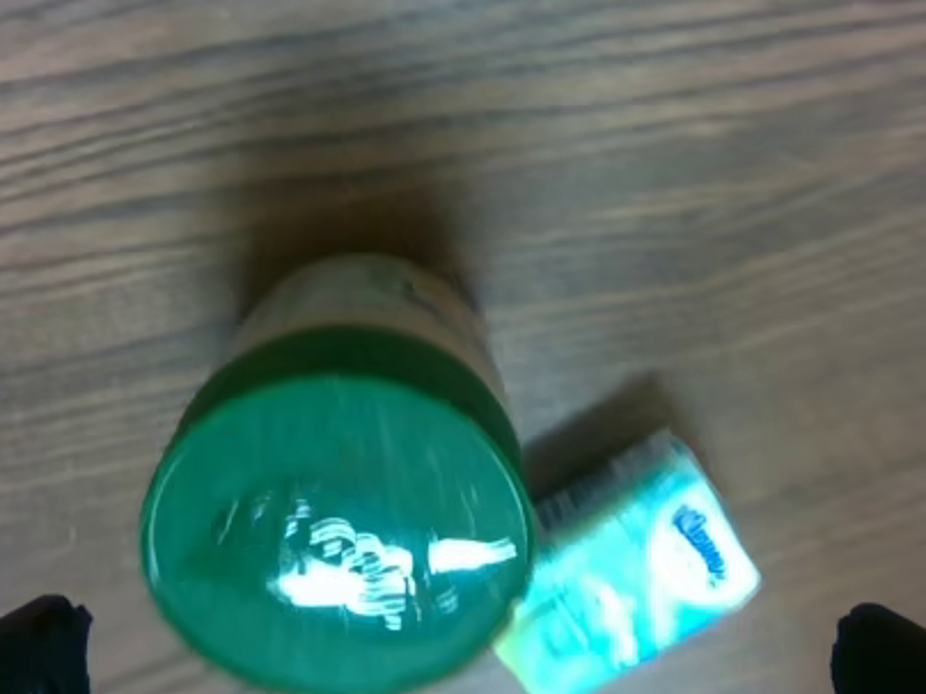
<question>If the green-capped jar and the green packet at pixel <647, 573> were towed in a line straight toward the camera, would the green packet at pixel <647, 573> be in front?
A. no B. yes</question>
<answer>A</answer>
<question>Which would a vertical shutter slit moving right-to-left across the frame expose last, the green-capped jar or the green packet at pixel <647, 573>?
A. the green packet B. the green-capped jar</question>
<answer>B</answer>
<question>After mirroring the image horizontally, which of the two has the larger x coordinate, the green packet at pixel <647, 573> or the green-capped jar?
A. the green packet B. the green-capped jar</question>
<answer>B</answer>
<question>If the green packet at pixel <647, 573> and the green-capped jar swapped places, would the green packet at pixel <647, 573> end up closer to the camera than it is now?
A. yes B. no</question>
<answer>A</answer>
